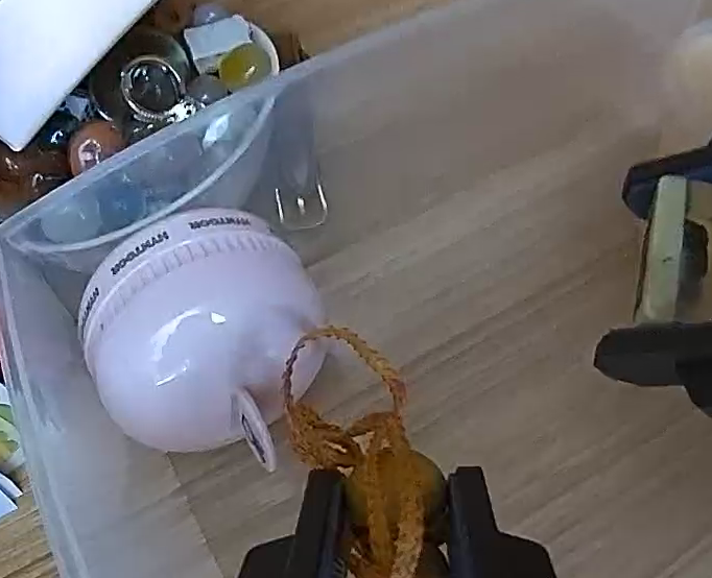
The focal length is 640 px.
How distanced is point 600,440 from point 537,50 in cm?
11.9

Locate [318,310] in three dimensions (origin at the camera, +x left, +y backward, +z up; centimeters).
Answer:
(0.9, -16.0, -0.5)

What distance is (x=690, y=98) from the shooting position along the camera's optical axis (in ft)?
0.47

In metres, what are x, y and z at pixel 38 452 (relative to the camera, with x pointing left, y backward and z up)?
(0.060, -0.107, -0.029)

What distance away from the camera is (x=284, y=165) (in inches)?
6.92

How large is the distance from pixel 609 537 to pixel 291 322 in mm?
100

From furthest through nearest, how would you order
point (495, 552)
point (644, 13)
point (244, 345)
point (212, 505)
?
point (644, 13)
point (212, 505)
point (244, 345)
point (495, 552)

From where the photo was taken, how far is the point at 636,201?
0.13 m

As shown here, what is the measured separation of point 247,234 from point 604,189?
0.433 ft

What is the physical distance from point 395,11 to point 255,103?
0.510 ft

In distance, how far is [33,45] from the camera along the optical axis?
0.485ft

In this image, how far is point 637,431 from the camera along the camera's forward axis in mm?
166

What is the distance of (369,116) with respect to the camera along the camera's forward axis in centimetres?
17.6

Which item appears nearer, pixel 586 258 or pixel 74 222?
pixel 74 222

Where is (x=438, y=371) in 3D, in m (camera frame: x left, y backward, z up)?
(-0.024, -0.185, -0.024)

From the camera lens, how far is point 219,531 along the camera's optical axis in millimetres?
167

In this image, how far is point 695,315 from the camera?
11.1cm

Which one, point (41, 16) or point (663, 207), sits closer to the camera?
point (663, 207)

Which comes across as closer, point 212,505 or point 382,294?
point 212,505

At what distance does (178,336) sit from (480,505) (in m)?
0.07

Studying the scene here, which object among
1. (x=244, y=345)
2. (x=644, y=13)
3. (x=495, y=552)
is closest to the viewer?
(x=495, y=552)

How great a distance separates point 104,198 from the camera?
150mm
